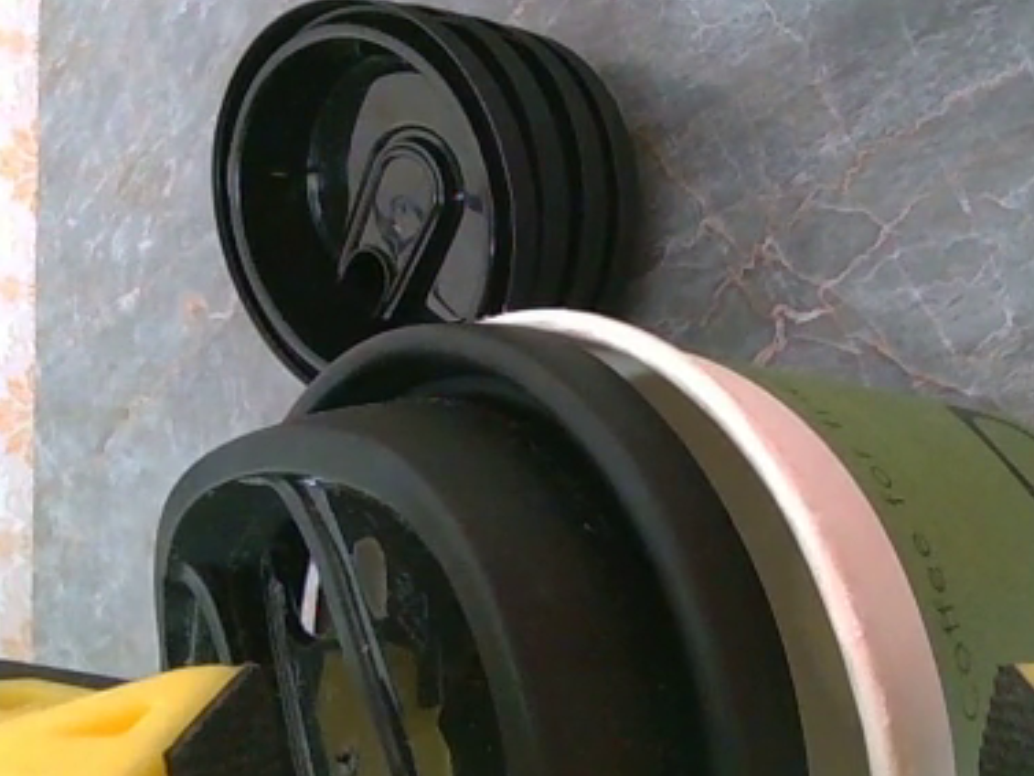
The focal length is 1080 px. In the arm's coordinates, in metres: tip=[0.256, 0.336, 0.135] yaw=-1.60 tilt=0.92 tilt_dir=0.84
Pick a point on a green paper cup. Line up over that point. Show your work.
Green paper cup: at (931, 541)
Going straight down, the gripper lands at: (627, 715)
Error right in the picture ≈ 0.012 m
Error up in the picture ≈ 0.013 m
Picture right, in the arm's axes = (cos(yaw), sin(yaw)) = (cos(-1.60), sin(-1.60)) = (-0.029, -1.000)
Picture up, in the arm's axes = (-sin(yaw), cos(yaw)) = (1.000, -0.029)
Move = error right * picture right + error up * picture up = 0.012 * (-0.029, -1.000) + 0.013 * (1.000, -0.029) = (0.013, -0.012) m
New position = tip + move = (0.256, 0.336) + (0.013, -0.012) = (0.269, 0.324) m
Length of the move = sqrt(0.013^2 + (-0.012)^2) = 0.018 m
Lined up already (within 0.02 m)? 0.018 < 0.02, so yes
